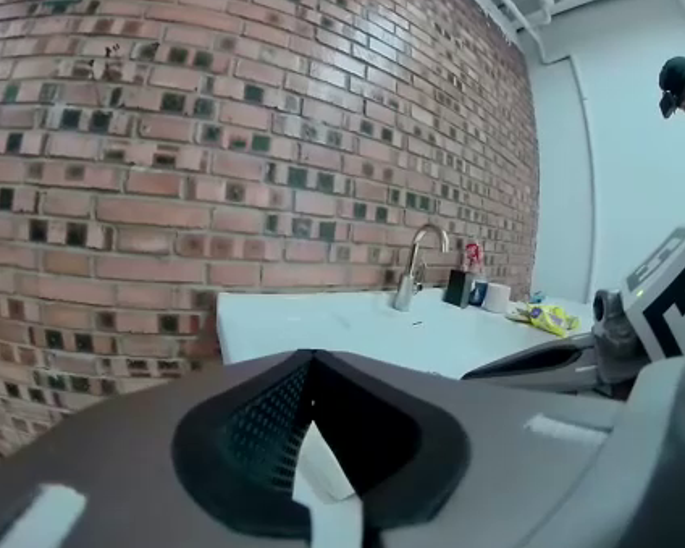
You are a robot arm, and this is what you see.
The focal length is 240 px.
From the camera's viewpoint, the closer of the spot at x=230, y=189 and the spot at x=458, y=293 is the spot at x=230, y=189.
Depth-wise, of the spot at x=235, y=33 and the spot at x=100, y=149, the nearer is the spot at x=100, y=149.
The spot at x=100, y=149 and the spot at x=235, y=33 sit about 417 mm from each other.
The camera is separated from the spot at x=448, y=282 by 858 mm.
The camera is separated from the spot at x=281, y=37 by 429 mm.
The range from the camera to the spot at x=425, y=181 is 773 mm.
